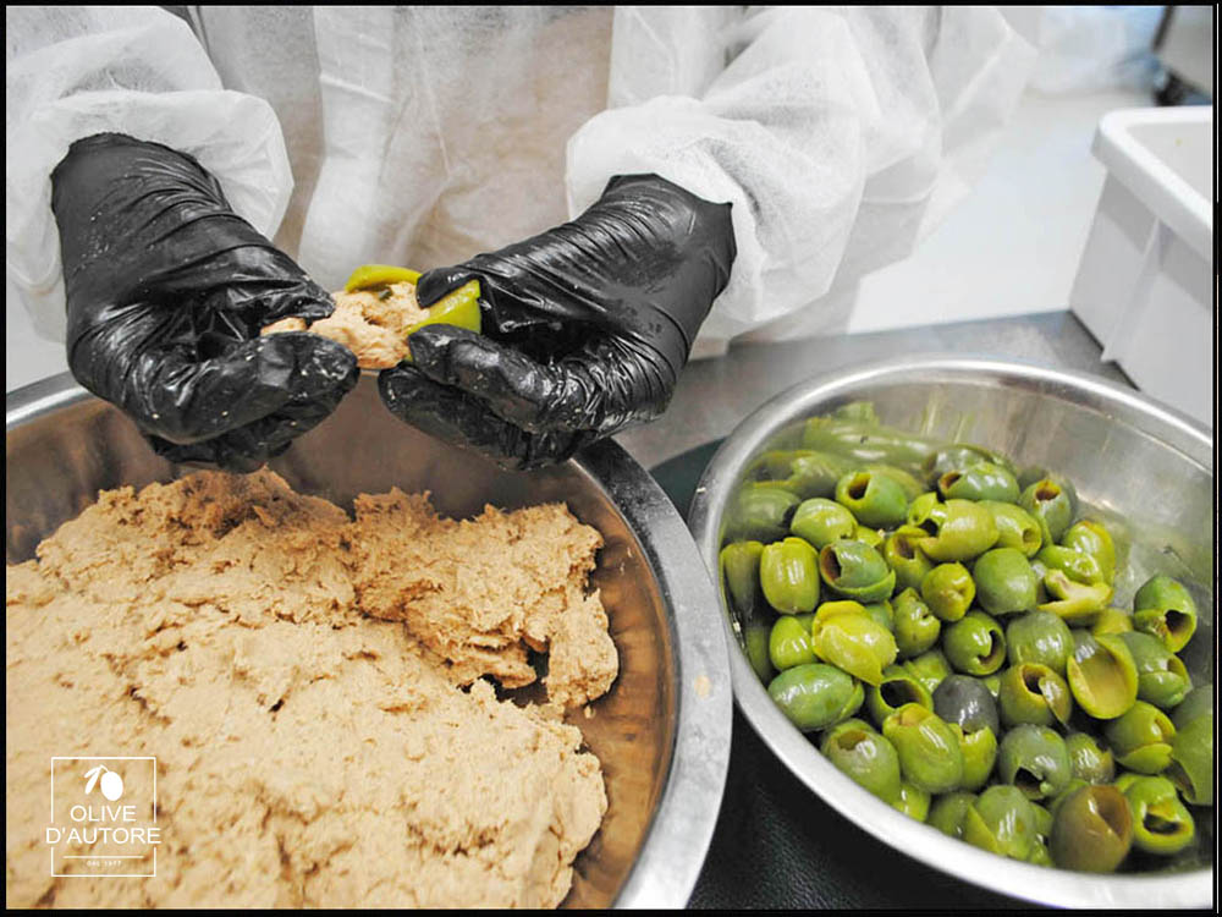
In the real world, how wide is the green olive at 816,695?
roughly 1.0 inches
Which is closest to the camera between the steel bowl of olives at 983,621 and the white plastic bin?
the steel bowl of olives
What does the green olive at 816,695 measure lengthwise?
roughly 1.4 inches
